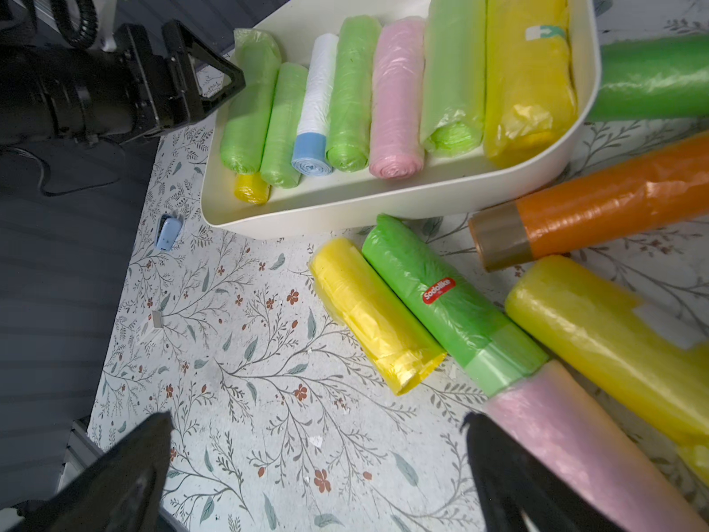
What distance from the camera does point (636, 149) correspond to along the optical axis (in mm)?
226

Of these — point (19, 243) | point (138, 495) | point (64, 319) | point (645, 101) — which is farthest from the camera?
point (64, 319)

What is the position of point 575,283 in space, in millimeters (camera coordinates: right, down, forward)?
(128, 9, 191)

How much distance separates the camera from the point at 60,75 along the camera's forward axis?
0.583ft

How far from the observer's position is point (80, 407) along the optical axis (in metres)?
0.556

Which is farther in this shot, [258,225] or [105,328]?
[105,328]

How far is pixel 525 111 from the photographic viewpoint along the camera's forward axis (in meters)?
0.215

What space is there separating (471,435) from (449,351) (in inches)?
4.91

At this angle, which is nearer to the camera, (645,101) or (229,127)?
(645,101)

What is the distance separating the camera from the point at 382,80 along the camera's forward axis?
0.284 meters

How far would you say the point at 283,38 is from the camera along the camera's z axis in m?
0.368

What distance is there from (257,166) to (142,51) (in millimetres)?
147

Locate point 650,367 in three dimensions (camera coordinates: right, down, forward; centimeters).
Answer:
(14.6, 4.7, 16.8)

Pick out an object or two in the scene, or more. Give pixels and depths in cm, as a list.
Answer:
- dark green roll (446, 303): 22.1 cm
- storage box (370, 203): 23.7 cm
- pink roll (577, 451): 17.0 cm
- yellow roll (374, 317): 23.9 cm

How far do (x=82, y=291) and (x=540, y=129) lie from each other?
30.52 inches

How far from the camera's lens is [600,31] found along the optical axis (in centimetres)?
25.3

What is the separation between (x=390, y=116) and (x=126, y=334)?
22.24 inches

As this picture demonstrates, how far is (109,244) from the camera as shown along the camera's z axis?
593 mm
